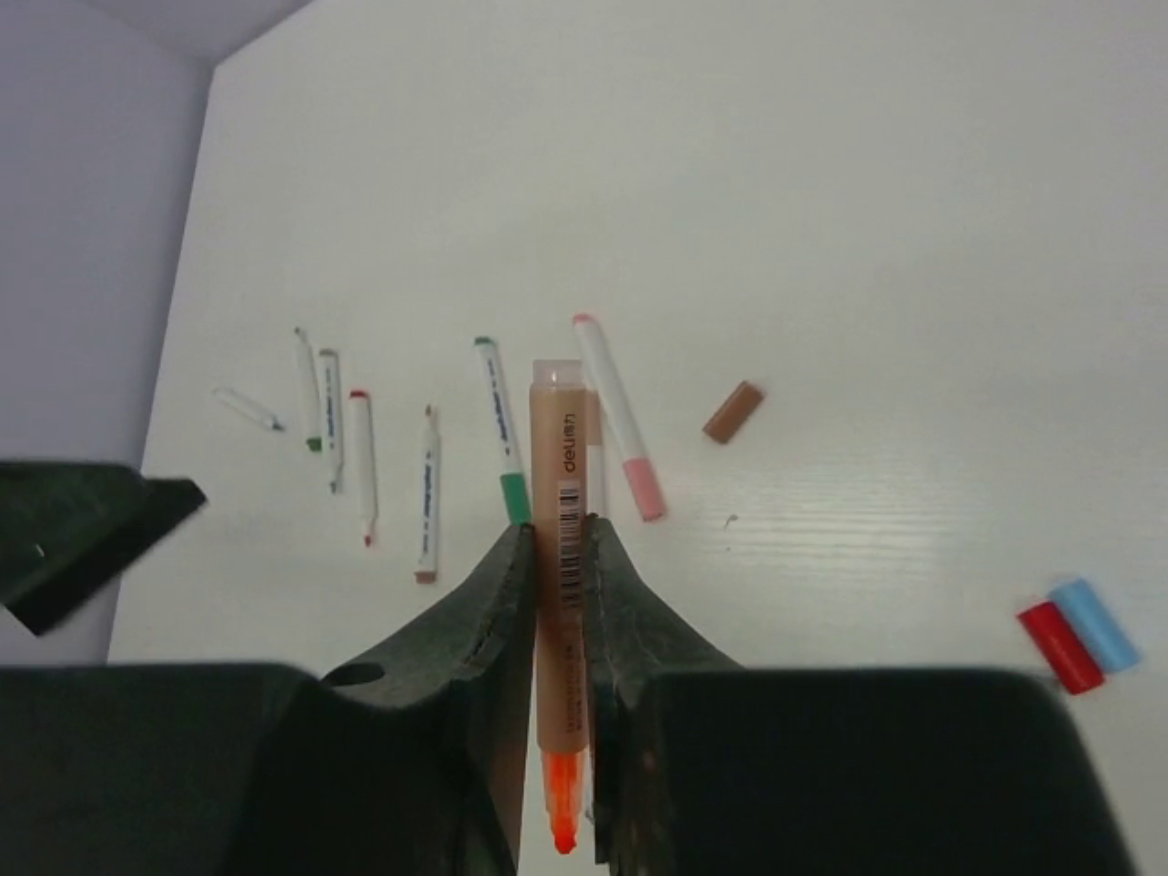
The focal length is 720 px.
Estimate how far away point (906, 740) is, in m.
0.03
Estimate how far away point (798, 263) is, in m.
0.34
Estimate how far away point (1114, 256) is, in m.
0.26
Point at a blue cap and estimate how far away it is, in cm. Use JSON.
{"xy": [1077, 601], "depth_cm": 24.1}
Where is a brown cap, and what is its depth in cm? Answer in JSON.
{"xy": [749, 396], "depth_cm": 33.2}
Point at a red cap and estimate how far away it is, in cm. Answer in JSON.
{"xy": [1044, 621], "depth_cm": 24.6}
